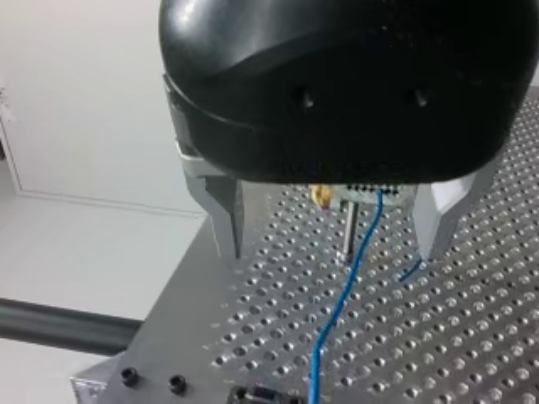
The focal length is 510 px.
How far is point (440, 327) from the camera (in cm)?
36.4
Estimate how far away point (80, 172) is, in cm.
166.8
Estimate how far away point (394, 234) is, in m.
0.46
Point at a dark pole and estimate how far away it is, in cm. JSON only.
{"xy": [64, 329], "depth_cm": 38.7}
